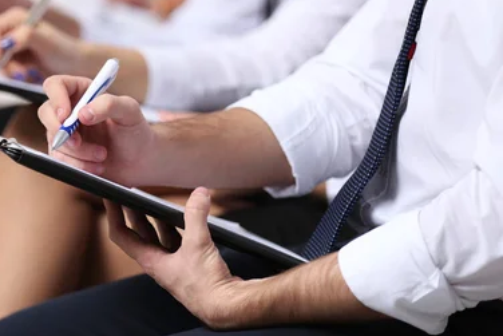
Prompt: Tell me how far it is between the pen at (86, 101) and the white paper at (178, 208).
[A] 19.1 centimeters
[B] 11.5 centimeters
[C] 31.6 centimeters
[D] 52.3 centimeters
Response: B

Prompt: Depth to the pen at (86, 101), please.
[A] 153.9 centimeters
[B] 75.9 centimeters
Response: A

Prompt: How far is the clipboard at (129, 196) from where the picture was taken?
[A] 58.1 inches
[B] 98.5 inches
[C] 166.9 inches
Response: A

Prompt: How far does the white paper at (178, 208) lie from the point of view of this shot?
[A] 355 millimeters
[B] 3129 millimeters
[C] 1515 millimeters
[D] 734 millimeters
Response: C

